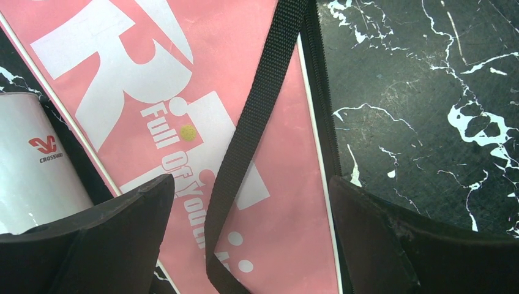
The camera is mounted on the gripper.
the black strap depth along approach from the jaw tips: 7.7cm
gripper approach offset of the pink bag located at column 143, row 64: 7.2cm
L/R of the pink bag w.r.t. gripper: Left
sideways move to the black strap: Right: 2.0cm
